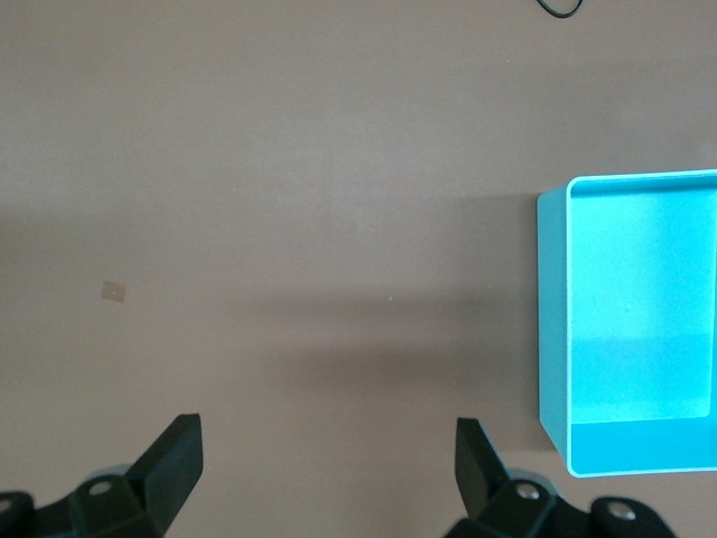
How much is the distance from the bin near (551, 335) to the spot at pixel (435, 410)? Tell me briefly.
They're about 0.175 metres apart.
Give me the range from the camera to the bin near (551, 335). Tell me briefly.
The bin near (551, 335) sits about 0.503 metres away.
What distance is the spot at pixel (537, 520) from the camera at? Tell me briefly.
It's 0.095 metres away.
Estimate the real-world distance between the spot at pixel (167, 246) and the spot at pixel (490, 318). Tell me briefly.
Looks like 0.416 metres.
